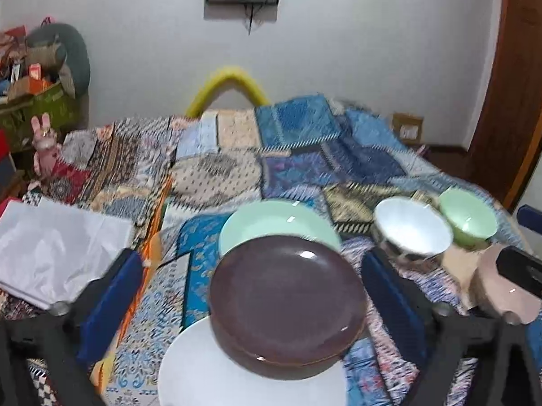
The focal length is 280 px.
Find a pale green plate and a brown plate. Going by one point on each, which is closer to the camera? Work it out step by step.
Pale green plate: at (279, 226), depth ≈ 44.7 cm
Brown plate: at (288, 302), depth ≈ 30.6 cm
Compare the depths: 30.6 < 44.7
Closer: brown plate
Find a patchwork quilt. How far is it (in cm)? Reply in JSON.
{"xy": [297, 154], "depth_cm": 80.5}
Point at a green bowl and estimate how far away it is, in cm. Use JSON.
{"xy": [468, 214], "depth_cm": 44.7}
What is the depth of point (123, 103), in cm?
155.4
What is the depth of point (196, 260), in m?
0.376
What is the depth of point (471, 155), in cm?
190.8
